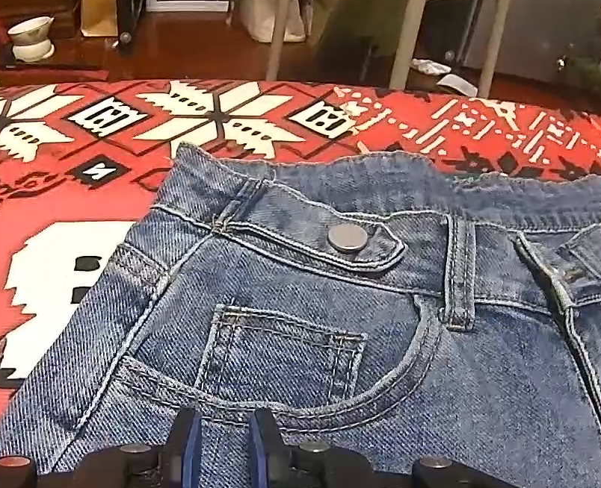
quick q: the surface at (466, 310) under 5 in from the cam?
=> No.
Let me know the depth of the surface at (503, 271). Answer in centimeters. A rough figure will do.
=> 23 cm.
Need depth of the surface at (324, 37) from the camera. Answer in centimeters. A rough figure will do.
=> 145 cm.
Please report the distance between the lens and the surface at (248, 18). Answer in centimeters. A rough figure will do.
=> 153 cm.
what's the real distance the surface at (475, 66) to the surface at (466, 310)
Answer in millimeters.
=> 1552 mm.
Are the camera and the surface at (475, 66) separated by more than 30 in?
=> Yes.
